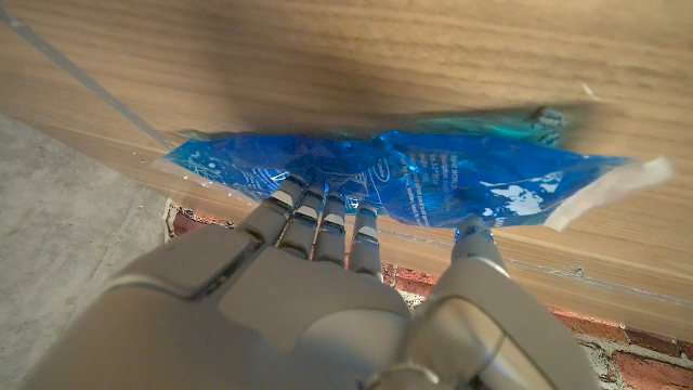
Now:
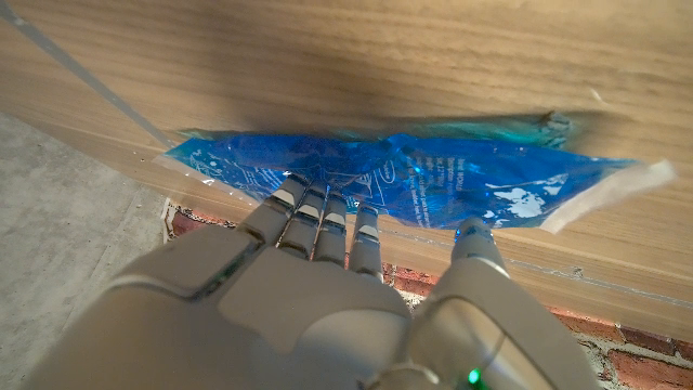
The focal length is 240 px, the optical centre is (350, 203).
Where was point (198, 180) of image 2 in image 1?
[197, 182]
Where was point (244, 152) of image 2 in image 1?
[241, 153]
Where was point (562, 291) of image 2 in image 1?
[564, 292]
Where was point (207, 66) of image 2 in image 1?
[199, 65]
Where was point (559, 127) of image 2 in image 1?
[551, 122]
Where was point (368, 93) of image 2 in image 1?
[359, 91]
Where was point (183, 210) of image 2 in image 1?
[184, 211]
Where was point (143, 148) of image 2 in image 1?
[142, 149]
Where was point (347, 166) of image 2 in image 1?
[341, 165]
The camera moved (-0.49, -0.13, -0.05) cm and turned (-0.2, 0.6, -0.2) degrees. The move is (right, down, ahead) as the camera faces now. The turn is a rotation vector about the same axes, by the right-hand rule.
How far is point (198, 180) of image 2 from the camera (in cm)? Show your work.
Same point in image 1: (197, 182)
Lens distortion: small
Corrected for the turn = (197, 182) rotated by (0.2, -0.6, 0.2) degrees = (193, 180)
Disparity in x = 193 − 198 = -5 px, too small to triangulate
Depth ≈ 31.8 cm
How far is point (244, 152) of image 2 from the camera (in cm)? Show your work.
Same point in image 1: (241, 153)
Lens distortion: small
Corrected for the turn = (241, 153) rotated by (0.2, -0.6, 0.2) degrees = (238, 151)
Disparity in x = 238 − 244 = -6 px, too small to triangulate
Depth ≈ 15.2 cm
